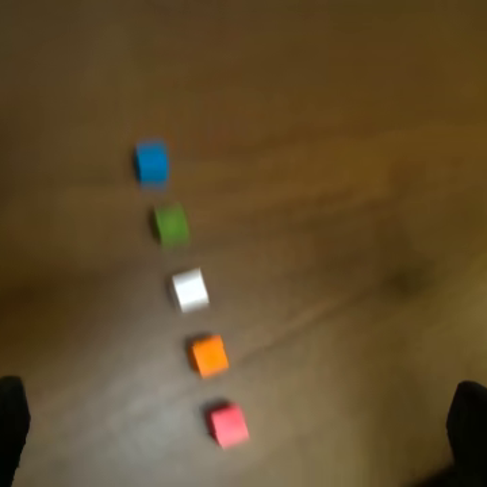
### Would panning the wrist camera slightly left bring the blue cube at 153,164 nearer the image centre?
yes

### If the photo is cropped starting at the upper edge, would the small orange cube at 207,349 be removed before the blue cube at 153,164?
no

